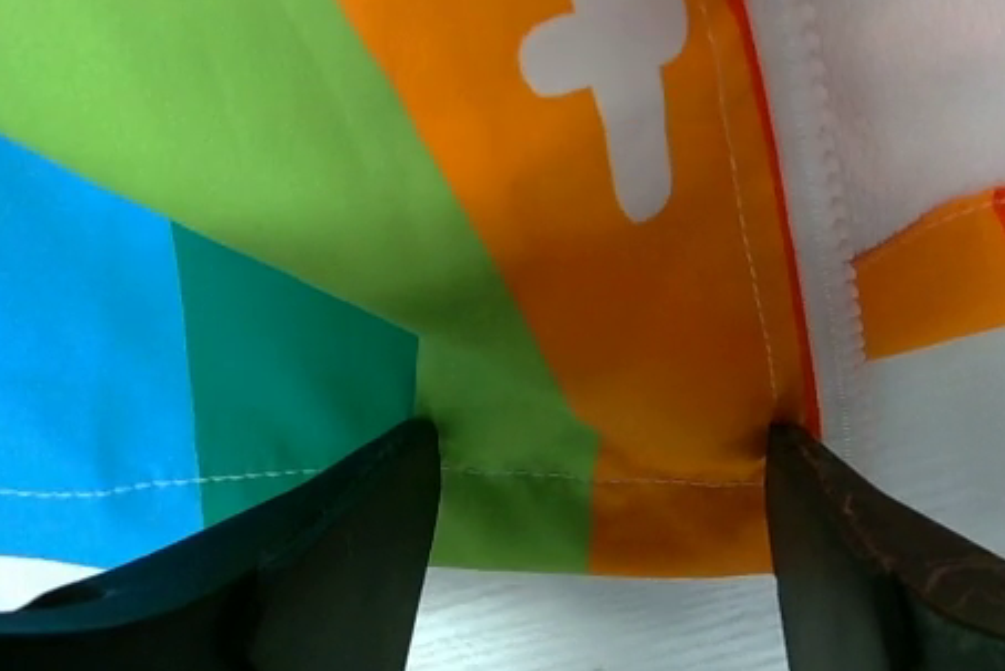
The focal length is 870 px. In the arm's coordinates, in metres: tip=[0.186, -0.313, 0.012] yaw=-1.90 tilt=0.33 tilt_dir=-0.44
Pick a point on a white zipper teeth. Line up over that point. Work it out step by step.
White zipper teeth: at (782, 5)
Where the gripper would land: (598, 442)
Gap right in the picture ≈ 0.024 m
Gap up in the picture ≈ 0.073 m
Picture right, in the arm's axes = (cos(yaw), sin(yaw)) = (cos(-1.90), sin(-1.90)) = (-0.323, -0.946)
Picture up, in the arm's axes = (-sin(yaw), cos(yaw)) = (0.946, -0.323)
Move = gap right · picture right + gap up · picture up = 0.024 · (-0.323, -0.946) + 0.073 · (0.946, -0.323) = (0.061, -0.046) m
New position = tip + move = (0.186, -0.313) + (0.061, -0.046) = (0.247, -0.359) m
Length of the move = √(0.061² + (-0.046)²) = 0.076 m
Lined up before moving (within 0.02 m)? 0.076 ≥ 0.02, so no
